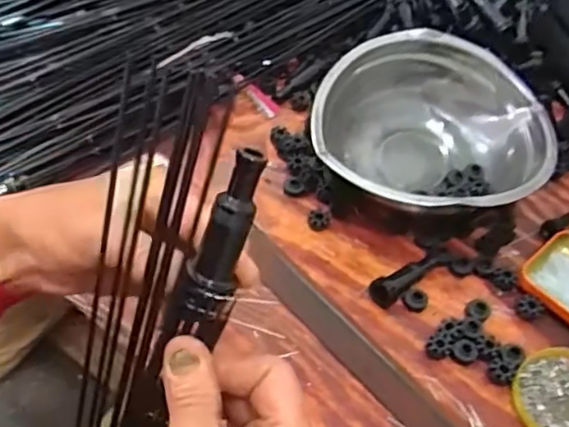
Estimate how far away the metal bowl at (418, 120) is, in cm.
55.6
